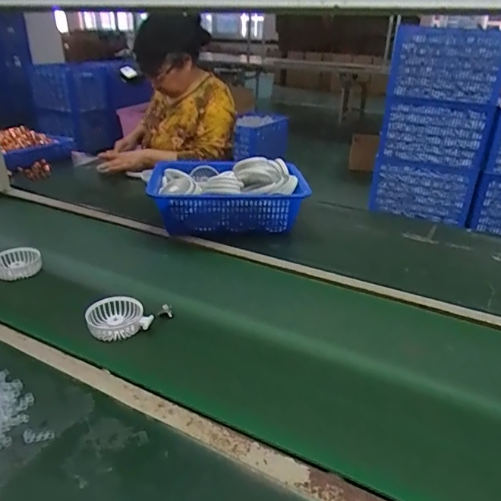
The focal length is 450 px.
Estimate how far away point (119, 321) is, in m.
0.735
